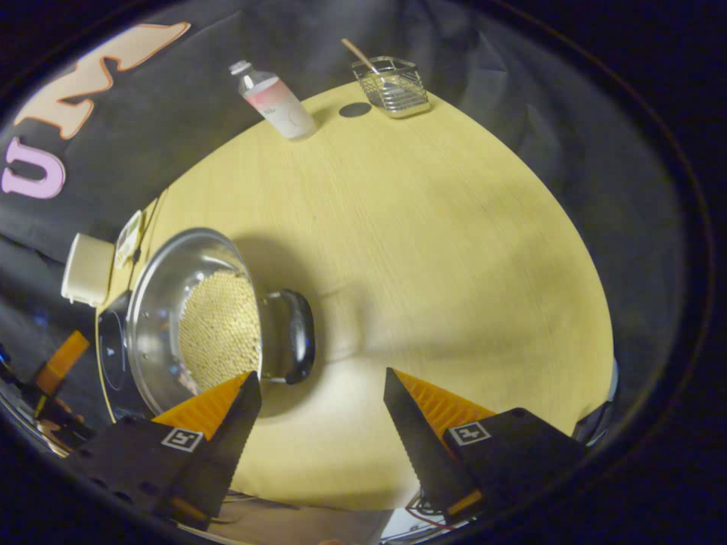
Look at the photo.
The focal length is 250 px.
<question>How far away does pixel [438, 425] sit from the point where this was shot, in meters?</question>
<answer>0.080</answer>
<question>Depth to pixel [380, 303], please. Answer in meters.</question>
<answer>0.228</answer>
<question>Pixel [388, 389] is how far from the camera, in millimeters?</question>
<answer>140</answer>
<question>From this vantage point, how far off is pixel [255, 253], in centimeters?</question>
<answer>28.5</answer>
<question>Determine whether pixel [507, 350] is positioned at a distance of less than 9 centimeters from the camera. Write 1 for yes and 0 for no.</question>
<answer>0</answer>
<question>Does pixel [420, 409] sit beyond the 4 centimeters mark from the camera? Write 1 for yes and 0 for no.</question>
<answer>1</answer>
